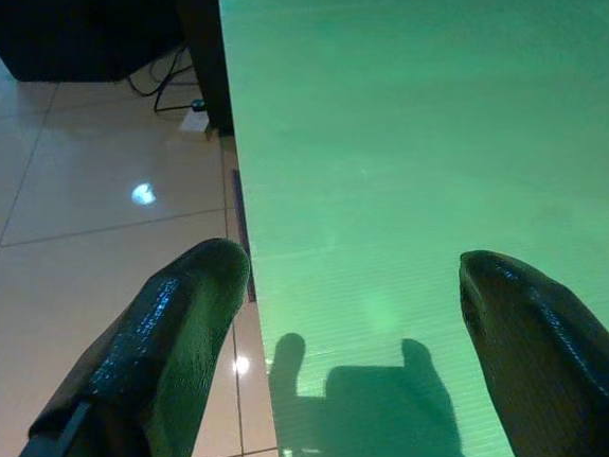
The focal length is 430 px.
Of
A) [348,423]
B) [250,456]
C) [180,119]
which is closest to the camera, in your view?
[348,423]

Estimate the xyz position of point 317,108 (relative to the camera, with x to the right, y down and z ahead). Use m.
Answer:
(0.010, -0.095, 0.339)

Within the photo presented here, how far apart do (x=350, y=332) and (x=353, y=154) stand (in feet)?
0.444

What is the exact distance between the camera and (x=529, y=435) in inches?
2.90

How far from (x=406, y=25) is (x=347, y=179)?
0.226 metres

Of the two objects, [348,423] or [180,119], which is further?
[180,119]

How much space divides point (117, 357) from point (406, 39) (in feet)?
1.364

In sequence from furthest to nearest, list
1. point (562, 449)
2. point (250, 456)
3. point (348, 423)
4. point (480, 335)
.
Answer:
point (250, 456)
point (348, 423)
point (480, 335)
point (562, 449)

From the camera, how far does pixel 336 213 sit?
0.891 feet

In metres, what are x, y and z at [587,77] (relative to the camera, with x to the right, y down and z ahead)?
(0.247, -0.131, 0.365)

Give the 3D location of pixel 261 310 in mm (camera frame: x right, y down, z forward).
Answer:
(-24, 44, 232)

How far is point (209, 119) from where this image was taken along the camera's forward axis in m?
1.037

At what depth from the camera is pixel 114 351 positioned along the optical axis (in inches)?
2.50

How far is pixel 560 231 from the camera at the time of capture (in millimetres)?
259

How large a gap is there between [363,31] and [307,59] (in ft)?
0.246

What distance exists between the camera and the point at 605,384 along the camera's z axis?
0.058 metres

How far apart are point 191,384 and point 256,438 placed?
0.712 m

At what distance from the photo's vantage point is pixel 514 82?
1.182 feet

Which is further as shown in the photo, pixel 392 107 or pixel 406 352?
pixel 392 107

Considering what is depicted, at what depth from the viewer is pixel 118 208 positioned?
3.179 feet

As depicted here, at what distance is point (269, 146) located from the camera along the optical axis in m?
0.312

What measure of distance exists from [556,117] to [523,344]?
0.321 m

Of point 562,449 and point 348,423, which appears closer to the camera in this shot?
point 562,449
